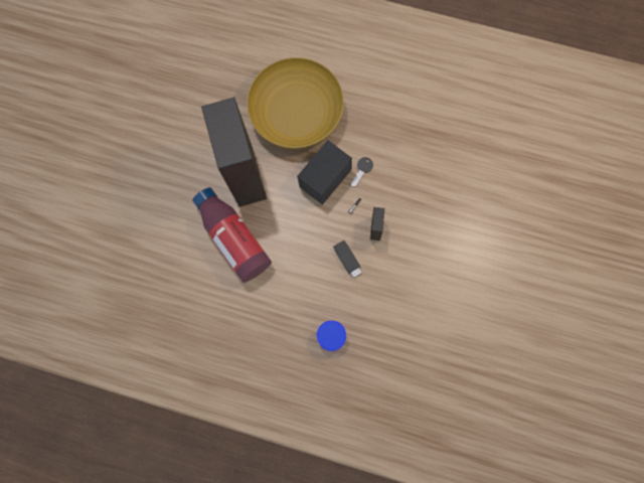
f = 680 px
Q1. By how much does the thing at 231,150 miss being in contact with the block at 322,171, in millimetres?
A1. 44

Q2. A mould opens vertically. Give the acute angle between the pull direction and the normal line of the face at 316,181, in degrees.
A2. 1

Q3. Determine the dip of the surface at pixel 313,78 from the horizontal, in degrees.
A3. 35

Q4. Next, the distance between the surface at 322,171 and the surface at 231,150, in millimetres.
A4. 146

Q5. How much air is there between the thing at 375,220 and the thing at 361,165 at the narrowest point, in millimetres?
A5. 47

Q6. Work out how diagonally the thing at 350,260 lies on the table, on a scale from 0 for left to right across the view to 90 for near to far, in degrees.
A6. 60

